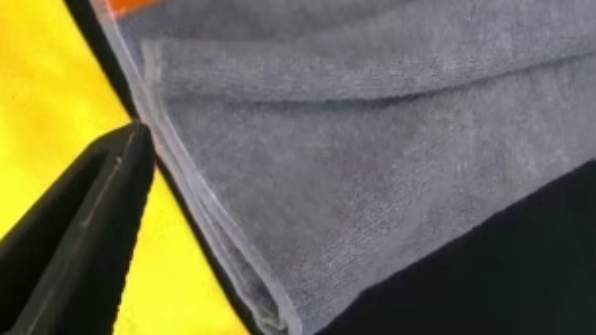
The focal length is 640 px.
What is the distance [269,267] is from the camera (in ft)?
0.88

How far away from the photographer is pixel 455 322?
1.014 feet

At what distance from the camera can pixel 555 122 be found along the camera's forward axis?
0.33 metres

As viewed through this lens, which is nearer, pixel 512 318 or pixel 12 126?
pixel 12 126

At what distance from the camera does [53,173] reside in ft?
0.83

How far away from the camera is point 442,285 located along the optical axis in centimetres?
30.9

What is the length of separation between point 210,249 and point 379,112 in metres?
0.10

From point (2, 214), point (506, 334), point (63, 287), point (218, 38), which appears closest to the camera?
point (63, 287)

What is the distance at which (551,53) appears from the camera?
33.3 centimetres

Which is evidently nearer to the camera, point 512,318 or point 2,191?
point 2,191

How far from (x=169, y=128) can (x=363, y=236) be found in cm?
9.8

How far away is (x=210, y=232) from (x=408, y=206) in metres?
0.10

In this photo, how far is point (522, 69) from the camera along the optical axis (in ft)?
1.07

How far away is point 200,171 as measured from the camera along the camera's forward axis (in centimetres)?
26.5

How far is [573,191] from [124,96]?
0.778 ft

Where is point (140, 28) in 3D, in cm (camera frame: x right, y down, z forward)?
(-6.5, -5.7, 26.8)

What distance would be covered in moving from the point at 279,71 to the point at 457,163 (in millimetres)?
98

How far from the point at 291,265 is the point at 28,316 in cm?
19.4

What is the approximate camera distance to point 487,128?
0.32m

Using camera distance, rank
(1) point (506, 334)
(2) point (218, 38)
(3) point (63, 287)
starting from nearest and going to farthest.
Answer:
(3) point (63, 287)
(2) point (218, 38)
(1) point (506, 334)

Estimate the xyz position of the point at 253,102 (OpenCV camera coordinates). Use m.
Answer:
(-0.019, -0.028, 0.281)

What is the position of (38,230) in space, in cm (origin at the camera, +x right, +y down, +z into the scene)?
(-3.9, 0.9, 9.5)
